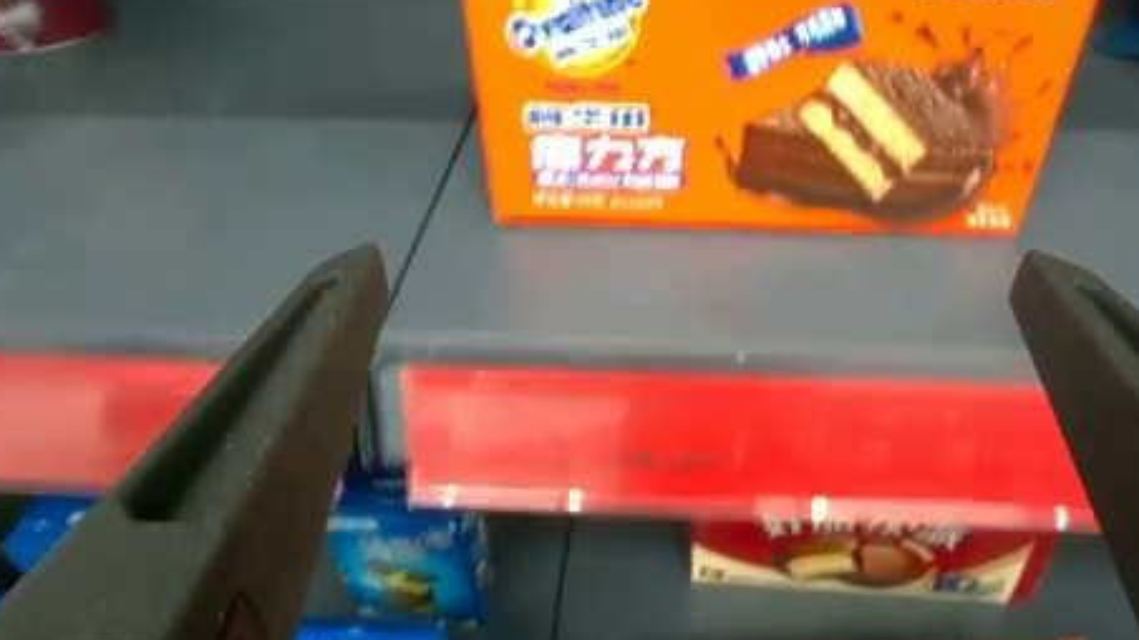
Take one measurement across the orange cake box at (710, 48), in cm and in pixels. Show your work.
True span ≈ 17.5 cm
Opposite edges: (469, 43), (1074, 57)
Span in the image = √((1074 - 469)² + (57 - 43)²) = 605 px
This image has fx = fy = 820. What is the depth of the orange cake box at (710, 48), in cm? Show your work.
Depth = focal length · true span / span in the image = 820 · 17.5 / 605 = 23.7 cm
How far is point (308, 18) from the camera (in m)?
0.429
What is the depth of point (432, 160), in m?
0.319
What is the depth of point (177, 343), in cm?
24.5
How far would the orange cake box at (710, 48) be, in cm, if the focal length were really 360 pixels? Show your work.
Depth = focal length · true span / span in the image = 360 · 17.5 / 605 = 10.4 cm
